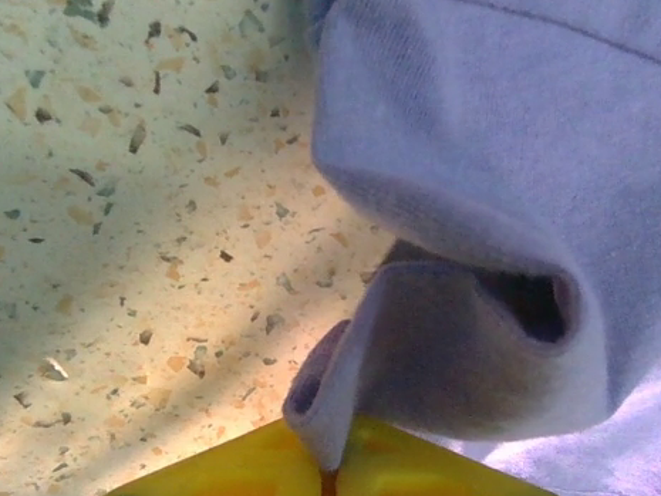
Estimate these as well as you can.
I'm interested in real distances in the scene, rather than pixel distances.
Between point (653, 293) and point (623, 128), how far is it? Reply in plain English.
From point (623, 128) to point (653, 293) it is 1.2 inches.
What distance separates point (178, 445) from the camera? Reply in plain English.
Relative to the camera, point (178, 445) sits at a depth of 4.0 inches.
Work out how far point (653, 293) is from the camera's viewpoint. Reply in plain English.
In this image, the depth of point (653, 293) is roughly 4.0 inches.
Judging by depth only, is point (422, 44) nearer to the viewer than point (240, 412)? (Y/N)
Y
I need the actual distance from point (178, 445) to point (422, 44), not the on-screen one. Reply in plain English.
In the real scene, point (178, 445) and point (422, 44) are separated by 3.2 inches, point to point.
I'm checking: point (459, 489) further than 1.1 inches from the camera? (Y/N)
Y
